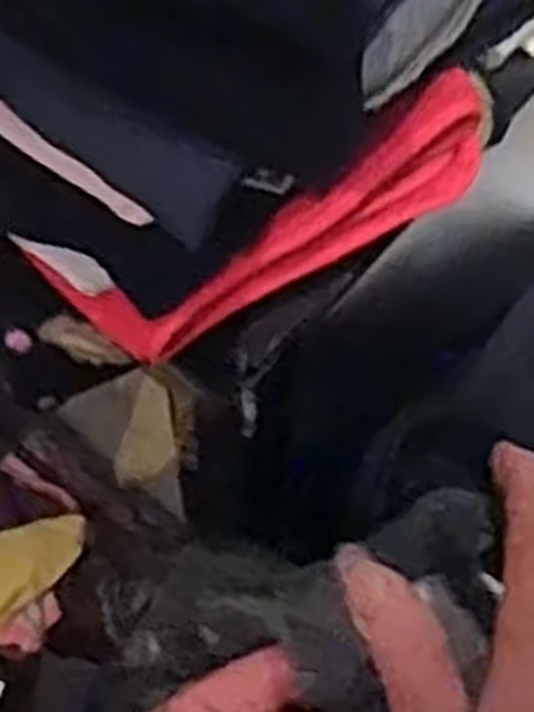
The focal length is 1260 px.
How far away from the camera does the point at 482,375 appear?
0.857m

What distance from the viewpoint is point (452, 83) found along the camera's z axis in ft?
1.699

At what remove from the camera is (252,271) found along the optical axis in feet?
1.640

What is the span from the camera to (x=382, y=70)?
45.2 cm

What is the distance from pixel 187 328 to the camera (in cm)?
49.9

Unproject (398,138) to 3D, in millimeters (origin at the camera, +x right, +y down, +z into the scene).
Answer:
(52, -87, 504)

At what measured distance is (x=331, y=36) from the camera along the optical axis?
1.543 ft

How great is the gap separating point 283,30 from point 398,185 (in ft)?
0.282

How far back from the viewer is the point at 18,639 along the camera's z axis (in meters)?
0.860

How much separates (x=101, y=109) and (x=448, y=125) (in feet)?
0.462

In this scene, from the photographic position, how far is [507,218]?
35.67 inches

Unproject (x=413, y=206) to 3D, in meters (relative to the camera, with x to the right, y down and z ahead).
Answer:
(0.061, -0.063, 0.531)

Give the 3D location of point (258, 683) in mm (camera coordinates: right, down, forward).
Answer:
(-3, 110, 431)

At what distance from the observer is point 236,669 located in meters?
0.440
